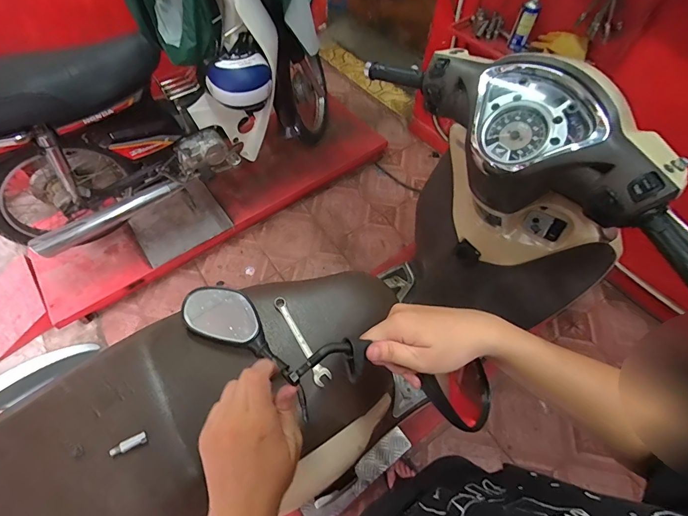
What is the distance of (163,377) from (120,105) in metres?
1.05

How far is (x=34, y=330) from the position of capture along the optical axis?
151.9 centimetres

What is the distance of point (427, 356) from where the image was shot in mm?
381

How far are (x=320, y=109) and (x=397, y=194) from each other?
615 mm

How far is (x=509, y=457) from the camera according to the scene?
1375 millimetres

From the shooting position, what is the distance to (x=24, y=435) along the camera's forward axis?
1.654ft

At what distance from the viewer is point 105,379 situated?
565mm

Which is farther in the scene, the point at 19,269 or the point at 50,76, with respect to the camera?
the point at 19,269

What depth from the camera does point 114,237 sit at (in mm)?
1660

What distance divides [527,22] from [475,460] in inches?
60.93

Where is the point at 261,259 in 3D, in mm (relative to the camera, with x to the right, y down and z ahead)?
(-392, 4, 1769)

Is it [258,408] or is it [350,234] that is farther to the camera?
[350,234]

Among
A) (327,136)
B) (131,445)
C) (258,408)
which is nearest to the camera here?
(258,408)

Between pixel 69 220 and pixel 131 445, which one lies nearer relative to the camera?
pixel 131 445

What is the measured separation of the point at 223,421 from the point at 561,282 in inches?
31.03

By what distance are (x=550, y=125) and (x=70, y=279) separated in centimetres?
179.9

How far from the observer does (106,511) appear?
0.49 m

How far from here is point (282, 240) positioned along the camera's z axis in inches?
72.11

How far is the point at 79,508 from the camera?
1.582 ft

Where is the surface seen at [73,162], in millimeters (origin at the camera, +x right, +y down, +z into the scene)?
(-1023, -363, 1365)

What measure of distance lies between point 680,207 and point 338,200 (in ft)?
4.43

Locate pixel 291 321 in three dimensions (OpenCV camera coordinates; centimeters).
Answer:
(-9.8, 11.2, 69.0)

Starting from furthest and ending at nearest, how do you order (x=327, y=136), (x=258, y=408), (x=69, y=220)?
1. (x=327, y=136)
2. (x=69, y=220)
3. (x=258, y=408)
